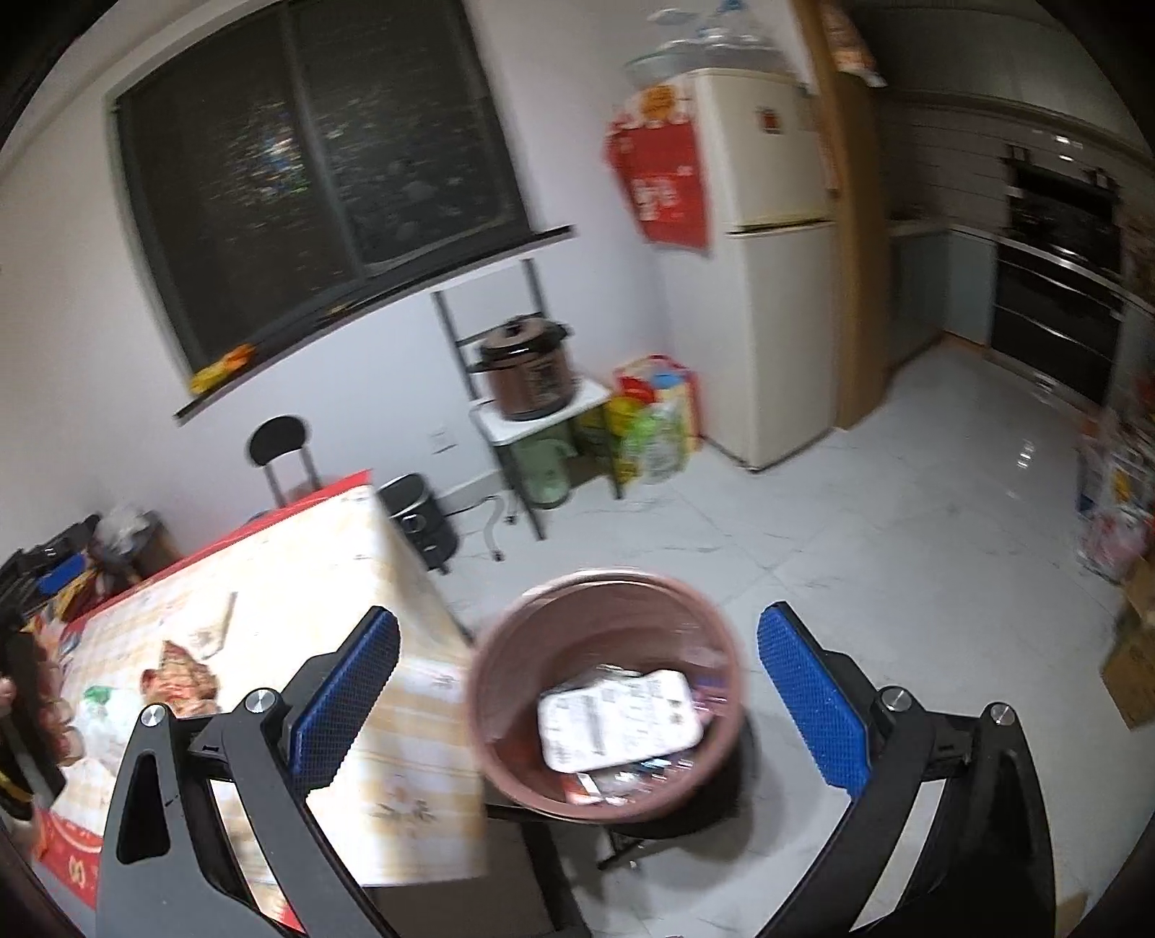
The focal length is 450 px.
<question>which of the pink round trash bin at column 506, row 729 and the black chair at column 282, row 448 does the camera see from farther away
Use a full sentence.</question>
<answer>Seen from the camera, of the pink round trash bin at column 506, row 729 and the black chair at column 282, row 448 the further one is the black chair.</answer>
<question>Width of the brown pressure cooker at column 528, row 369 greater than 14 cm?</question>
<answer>Yes</answer>
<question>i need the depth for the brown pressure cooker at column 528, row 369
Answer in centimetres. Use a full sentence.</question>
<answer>The distance between the lens and the brown pressure cooker at column 528, row 369 is 123.3 cm.</answer>
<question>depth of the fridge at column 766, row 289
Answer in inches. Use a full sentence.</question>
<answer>The distance between the lens and the fridge at column 766, row 289 is 45.7 in.</answer>
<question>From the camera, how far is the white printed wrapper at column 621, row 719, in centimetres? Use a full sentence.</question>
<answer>The distance between the lens and the white printed wrapper at column 621, row 719 is 45.6 cm.</answer>
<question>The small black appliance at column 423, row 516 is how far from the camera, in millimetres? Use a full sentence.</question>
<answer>In this image, the depth of the small black appliance at column 423, row 516 is roughly 1477 mm.</answer>
